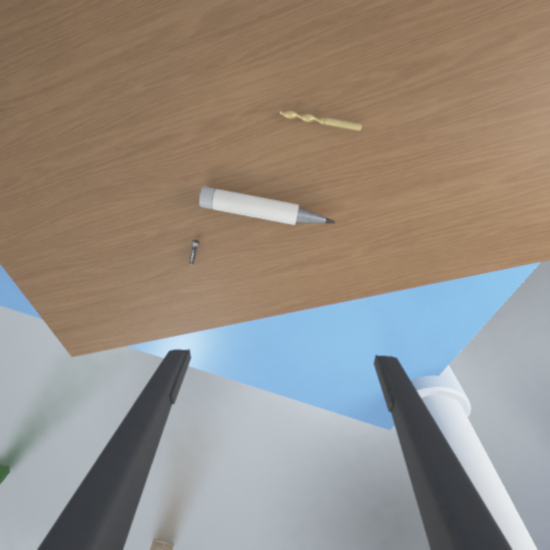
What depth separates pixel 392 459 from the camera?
1810 mm

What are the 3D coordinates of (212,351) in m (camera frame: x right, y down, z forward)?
(-0.078, 0.095, 0.393)

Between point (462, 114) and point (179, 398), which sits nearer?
point (462, 114)

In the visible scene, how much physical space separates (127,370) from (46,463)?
1160mm

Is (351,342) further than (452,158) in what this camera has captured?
Yes

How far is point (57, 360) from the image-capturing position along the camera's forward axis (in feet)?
5.315

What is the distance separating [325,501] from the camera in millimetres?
2069

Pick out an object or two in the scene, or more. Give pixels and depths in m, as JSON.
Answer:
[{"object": "bolt", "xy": [193, 250], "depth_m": 0.321}, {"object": "marker", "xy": [258, 207], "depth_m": 0.282}]

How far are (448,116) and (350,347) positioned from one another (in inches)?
9.84

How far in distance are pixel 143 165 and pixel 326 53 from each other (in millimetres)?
180

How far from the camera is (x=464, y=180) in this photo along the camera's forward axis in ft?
0.907

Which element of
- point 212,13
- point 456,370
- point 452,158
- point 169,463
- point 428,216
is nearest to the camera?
point 212,13

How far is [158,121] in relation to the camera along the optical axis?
10.68 inches

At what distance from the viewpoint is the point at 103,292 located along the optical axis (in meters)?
0.361

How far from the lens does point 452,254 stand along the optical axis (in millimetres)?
310

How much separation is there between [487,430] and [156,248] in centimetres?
198.1

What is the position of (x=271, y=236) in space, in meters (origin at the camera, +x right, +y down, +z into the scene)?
(-0.003, -0.039, 0.314)

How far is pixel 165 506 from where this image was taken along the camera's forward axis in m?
2.246
